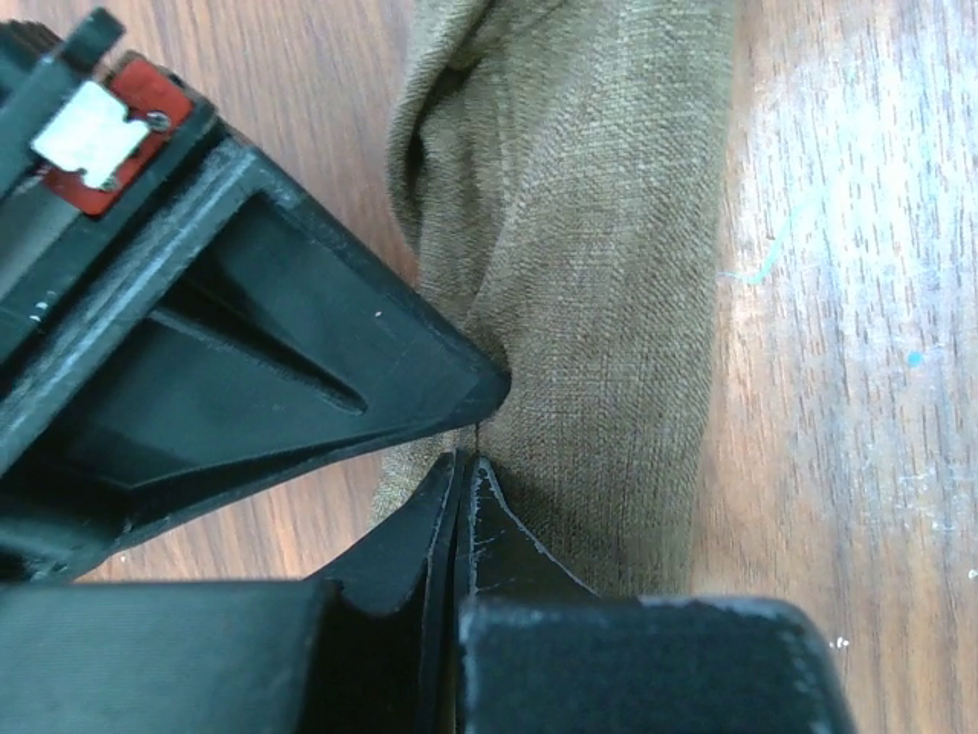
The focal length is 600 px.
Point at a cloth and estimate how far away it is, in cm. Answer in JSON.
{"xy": [558, 129], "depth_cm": 12.7}
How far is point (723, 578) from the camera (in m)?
0.141
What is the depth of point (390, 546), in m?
0.088
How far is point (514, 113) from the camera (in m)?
0.134
